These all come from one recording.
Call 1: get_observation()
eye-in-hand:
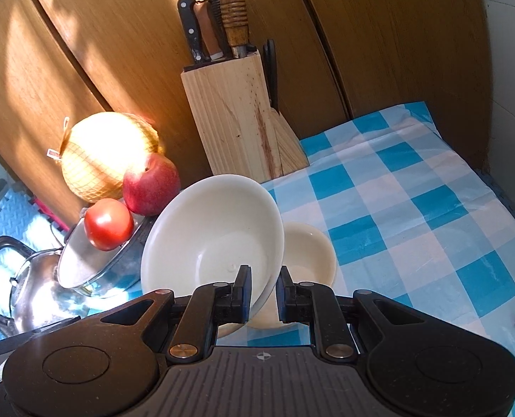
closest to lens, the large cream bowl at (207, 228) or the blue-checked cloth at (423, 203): the large cream bowl
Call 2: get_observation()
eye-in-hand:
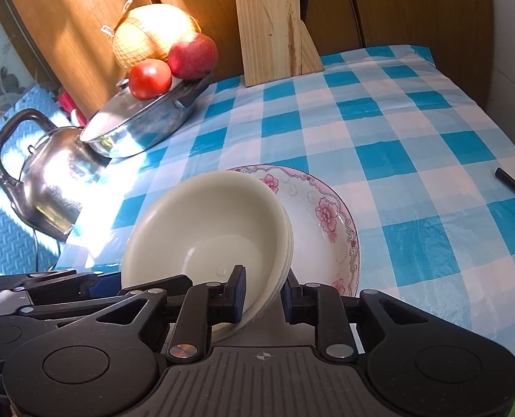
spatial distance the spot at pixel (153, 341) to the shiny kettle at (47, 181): 20.4in
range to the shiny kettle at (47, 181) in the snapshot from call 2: 15.8in
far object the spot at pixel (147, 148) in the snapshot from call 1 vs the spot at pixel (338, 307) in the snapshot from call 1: the spot at pixel (147, 148) in the snapshot from call 1
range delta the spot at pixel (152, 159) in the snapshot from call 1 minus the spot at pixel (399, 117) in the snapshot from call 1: -2.7in
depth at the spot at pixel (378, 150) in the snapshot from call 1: 14.6in
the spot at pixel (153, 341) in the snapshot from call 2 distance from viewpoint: 2.6in
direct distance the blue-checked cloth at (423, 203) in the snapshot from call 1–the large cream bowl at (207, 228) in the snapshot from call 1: 9.8in
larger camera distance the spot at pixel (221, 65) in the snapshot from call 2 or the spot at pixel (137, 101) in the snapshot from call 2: the spot at pixel (221, 65) in the snapshot from call 2
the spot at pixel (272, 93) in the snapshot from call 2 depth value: 17.2in
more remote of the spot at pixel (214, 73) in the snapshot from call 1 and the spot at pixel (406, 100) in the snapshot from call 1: the spot at pixel (406, 100) in the snapshot from call 1
